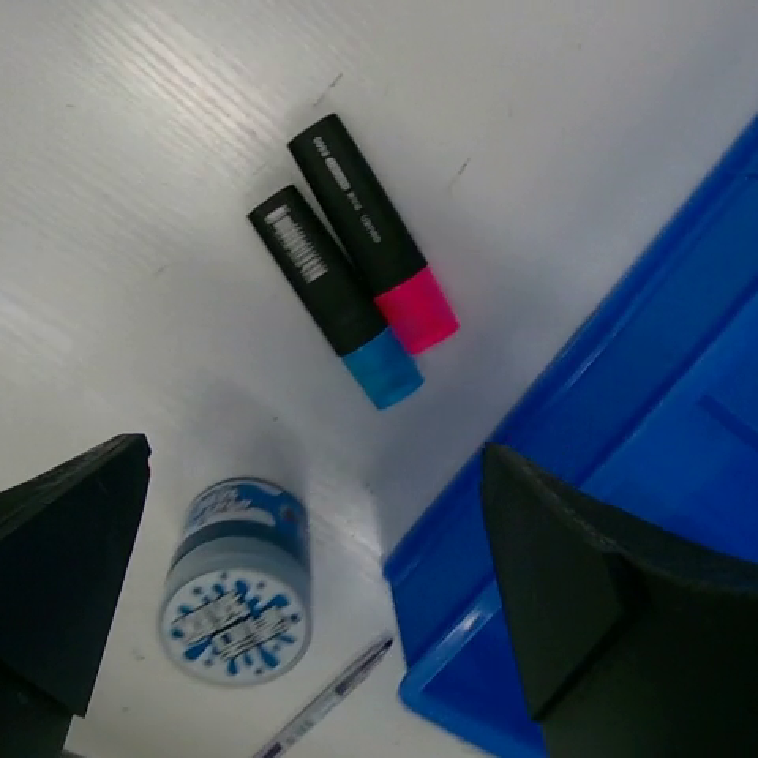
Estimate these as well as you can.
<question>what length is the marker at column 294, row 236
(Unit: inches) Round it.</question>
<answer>Best guess, 4 inches.</answer>
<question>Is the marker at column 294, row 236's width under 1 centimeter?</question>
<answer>no</answer>
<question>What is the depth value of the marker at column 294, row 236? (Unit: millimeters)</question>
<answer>Maybe 258 millimeters.</answer>
